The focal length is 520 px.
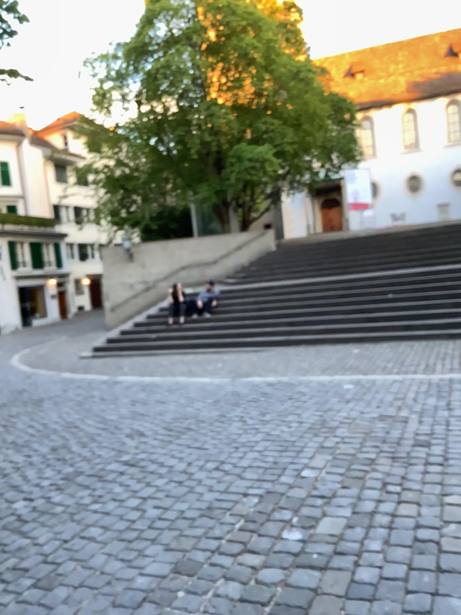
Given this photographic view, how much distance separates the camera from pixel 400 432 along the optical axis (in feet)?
14.4

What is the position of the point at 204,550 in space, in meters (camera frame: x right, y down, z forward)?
(-0.13, 1.33, 2.76)

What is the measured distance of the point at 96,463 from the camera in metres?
4.40

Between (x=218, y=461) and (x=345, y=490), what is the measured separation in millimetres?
1165

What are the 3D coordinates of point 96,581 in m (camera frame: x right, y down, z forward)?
(-0.66, 1.40, 2.58)

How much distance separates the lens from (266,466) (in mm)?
3914

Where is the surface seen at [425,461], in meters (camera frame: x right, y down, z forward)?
(1.39, 1.14, 3.69)

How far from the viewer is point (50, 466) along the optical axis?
4.48m

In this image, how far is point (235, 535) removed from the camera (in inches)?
114

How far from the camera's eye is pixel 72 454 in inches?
187

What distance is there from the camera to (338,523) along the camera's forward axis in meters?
2.89

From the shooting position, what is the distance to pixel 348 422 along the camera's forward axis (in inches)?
190

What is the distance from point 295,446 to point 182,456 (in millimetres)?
947

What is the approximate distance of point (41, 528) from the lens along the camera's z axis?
325cm
